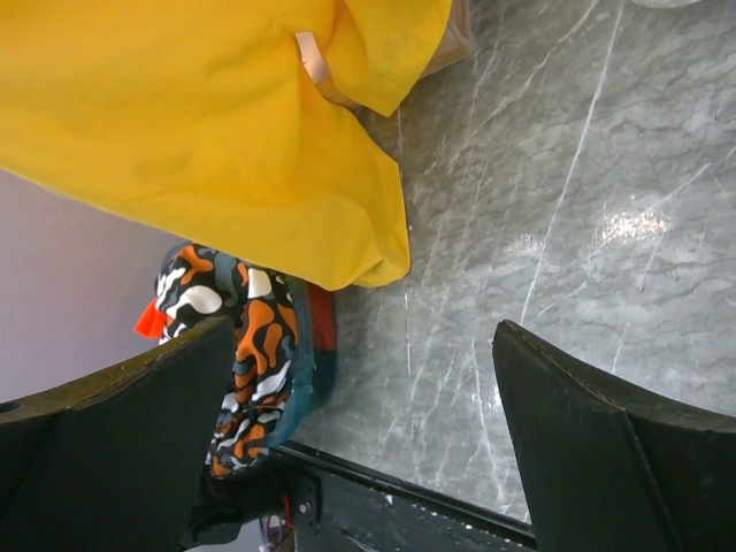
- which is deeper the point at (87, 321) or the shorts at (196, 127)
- The point at (87, 321).
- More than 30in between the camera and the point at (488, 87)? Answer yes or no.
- No.
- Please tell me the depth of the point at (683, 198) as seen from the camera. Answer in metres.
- 0.29m.
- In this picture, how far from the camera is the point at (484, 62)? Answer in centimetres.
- 39cm.
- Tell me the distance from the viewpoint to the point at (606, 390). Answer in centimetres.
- 9cm.
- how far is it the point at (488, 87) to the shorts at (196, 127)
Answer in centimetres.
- 24cm.
